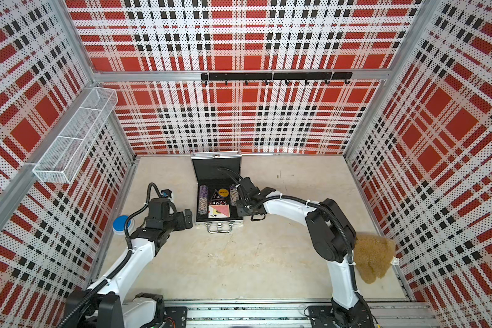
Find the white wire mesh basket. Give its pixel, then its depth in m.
(61, 163), 0.693 m
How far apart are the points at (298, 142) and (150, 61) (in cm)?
80.8
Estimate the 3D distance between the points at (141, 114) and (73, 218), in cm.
53.0
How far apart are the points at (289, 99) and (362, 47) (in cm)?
31.8
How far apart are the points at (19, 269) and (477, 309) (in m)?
1.244
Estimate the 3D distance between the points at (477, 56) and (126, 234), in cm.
108.2
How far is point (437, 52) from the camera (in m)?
0.727
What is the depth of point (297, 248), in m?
0.909
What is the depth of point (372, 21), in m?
0.783
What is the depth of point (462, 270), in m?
0.656
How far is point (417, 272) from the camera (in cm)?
82.2
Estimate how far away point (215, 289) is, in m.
0.810
